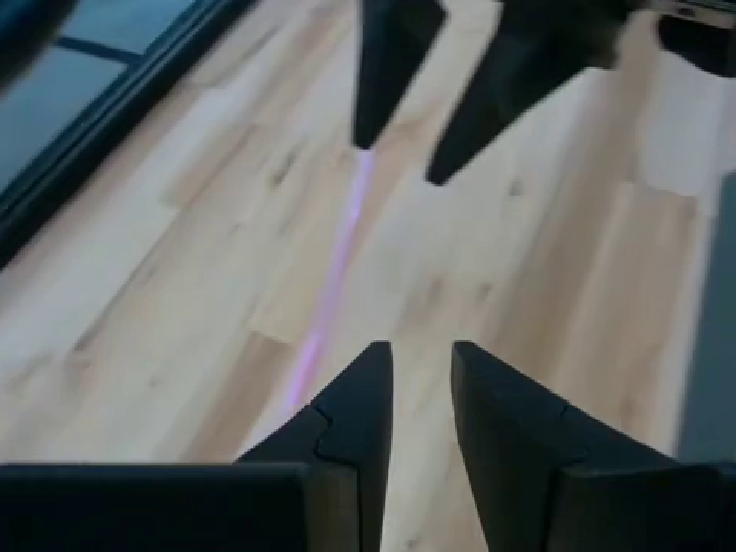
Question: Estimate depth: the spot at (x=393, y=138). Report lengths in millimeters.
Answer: That's 357 millimeters.

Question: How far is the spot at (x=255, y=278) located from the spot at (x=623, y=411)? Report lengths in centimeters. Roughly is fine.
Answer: Best guess: 22 centimeters.

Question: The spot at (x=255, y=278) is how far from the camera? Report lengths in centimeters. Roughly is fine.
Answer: Maybe 31 centimeters.

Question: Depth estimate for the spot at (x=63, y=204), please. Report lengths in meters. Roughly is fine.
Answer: Somewhere near 0.38 meters.

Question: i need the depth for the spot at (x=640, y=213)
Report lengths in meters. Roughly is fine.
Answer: I'd estimate 0.29 meters.

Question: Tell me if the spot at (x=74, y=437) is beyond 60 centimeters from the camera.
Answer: Nope

